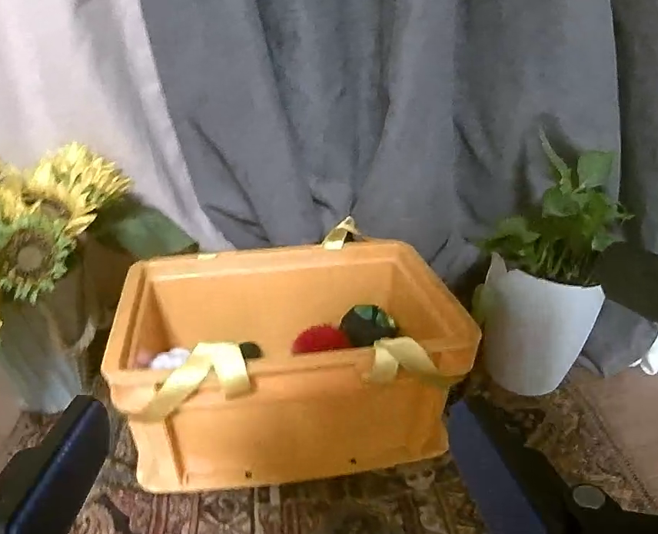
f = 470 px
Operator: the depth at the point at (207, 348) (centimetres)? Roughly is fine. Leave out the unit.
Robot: 32
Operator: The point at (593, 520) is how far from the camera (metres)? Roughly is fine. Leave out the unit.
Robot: 0.07
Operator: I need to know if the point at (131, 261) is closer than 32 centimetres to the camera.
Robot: no
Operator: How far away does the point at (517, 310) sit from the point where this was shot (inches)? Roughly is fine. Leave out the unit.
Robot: 18
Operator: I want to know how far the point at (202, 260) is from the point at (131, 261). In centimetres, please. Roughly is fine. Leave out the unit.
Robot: 8
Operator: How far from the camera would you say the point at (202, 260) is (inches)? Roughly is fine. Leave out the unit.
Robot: 19
